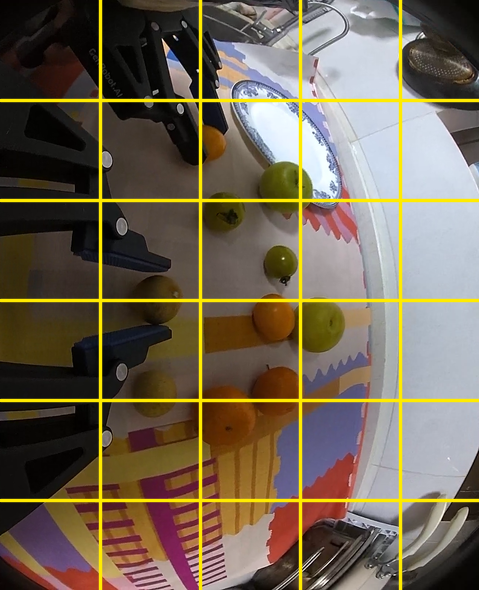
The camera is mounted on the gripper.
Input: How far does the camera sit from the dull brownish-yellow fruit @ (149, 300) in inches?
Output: ~4.3 inches.
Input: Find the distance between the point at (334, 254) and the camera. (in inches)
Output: ~10.6 inches.
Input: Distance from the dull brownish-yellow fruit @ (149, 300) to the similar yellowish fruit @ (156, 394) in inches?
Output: ~2.0 inches.
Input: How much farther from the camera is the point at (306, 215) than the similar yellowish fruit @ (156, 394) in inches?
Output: ~5.1 inches.
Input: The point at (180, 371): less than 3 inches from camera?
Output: No.
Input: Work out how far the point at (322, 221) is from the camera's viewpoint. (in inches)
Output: ~10.3 inches.
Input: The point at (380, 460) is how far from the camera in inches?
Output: ~9.5 inches.
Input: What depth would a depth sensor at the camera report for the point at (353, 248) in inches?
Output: ~11.6 inches.
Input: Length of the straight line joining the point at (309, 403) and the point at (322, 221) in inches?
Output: ~8.7 inches.
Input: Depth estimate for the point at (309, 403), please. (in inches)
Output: ~8.5 inches.
